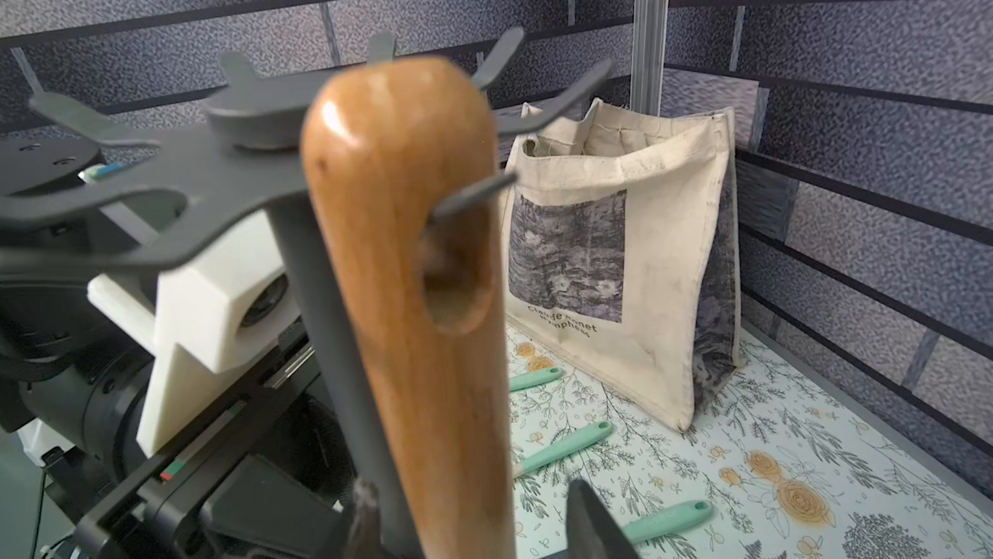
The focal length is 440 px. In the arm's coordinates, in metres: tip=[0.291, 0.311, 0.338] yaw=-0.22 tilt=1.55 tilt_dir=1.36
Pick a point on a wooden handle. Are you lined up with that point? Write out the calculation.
Wooden handle: at (397, 143)
Going straight down, the gripper lands at: (469, 504)
Offset right in the picture ≈ -0.003 m
Offset up in the picture ≈ 0.002 m
Picture right, in the arm's axes = (cos(yaw), sin(yaw)) = (cos(-0.22), sin(-0.22)) = (0.976, -0.218)
Picture up, in the arm's axes = (-sin(yaw), cos(yaw)) = (0.218, 0.976)
Move = offset right * picture right + offset up * picture up = -0.003 * (0.976, -0.218) + 0.002 * (0.218, 0.976) = (-0.002, 0.003) m
New position = tip + move = (0.291, 0.311) + (-0.002, 0.003) = (0.289, 0.314) m
Distance to move = sqrt((-0.002)^2 + 0.003^2) = 0.004 m
Lined up (within 0.02 m)? 0.004 < 0.02, so yes
